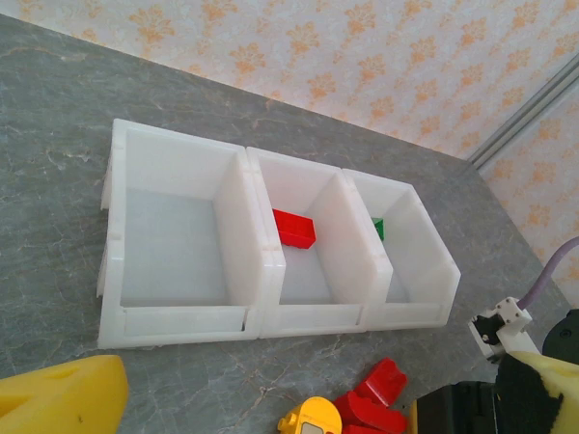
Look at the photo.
<question>To tow the red lego located at (384, 381) toward the nearer side edge of the picture, do you pull it left?</question>
<answer>No</answer>
<question>Seen from the wrist camera, if the arm fetches the block located at (357, 410) and brings it back to the gripper's starting point, is the trip back a move to the left?</question>
<answer>Yes</answer>
